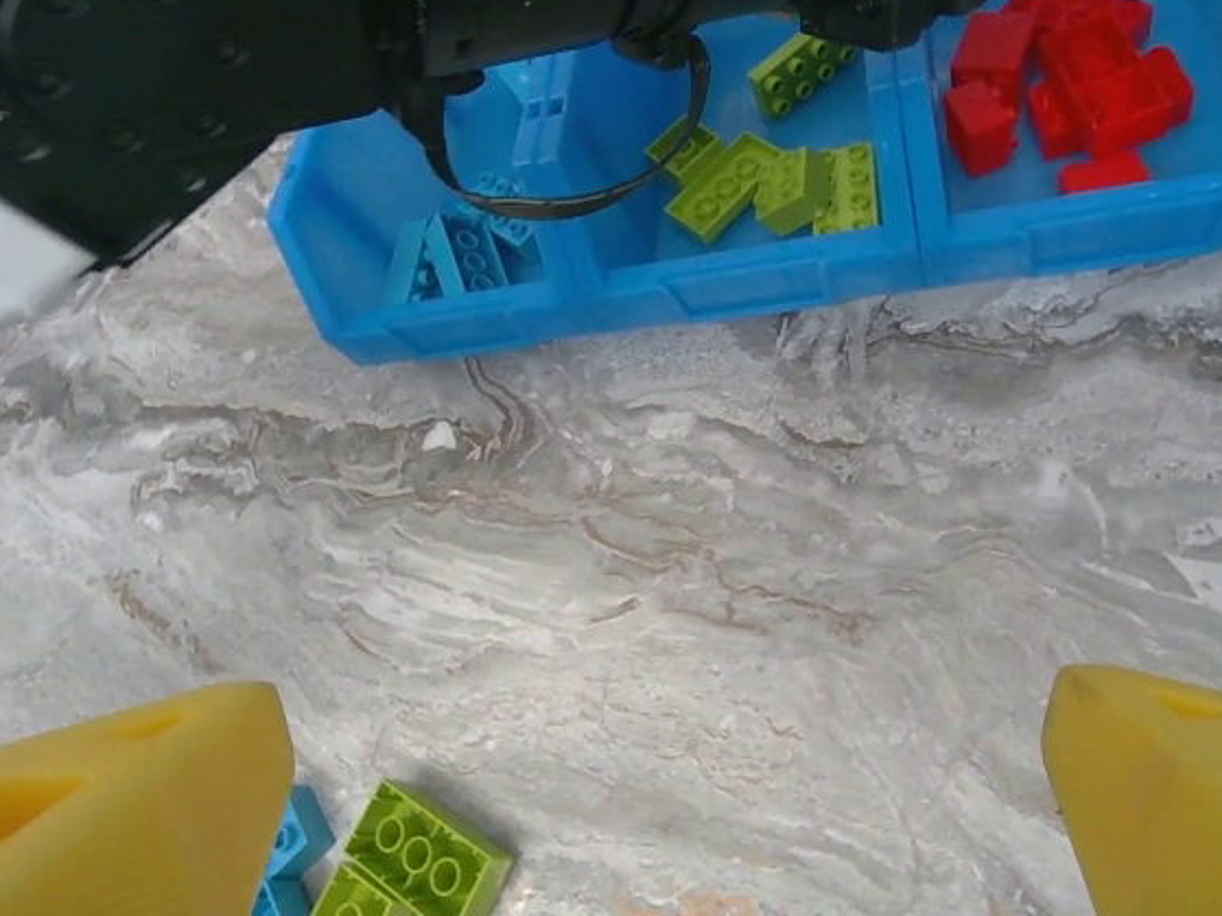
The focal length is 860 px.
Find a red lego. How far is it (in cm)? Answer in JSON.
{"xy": [982, 123], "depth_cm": 39.4}
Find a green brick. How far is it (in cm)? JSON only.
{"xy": [807, 62], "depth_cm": 46.5}
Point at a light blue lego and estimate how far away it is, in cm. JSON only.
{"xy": [307, 838], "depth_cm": 36.1}
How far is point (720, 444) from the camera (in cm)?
40.1
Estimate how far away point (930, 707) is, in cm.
31.8
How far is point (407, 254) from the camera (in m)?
0.49
